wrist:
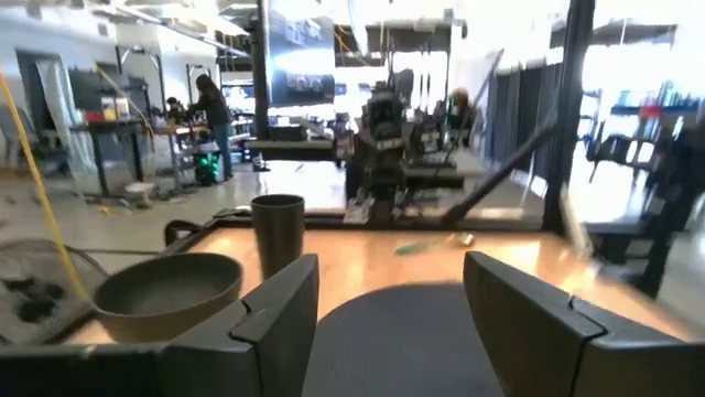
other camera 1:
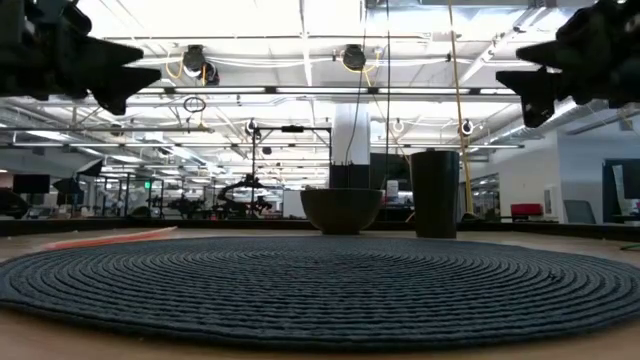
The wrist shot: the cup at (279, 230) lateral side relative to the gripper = Left.
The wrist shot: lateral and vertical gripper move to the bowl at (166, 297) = 24.4 centimeters left / 20.4 centimeters down.
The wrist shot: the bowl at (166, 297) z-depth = 43.8 centimeters.
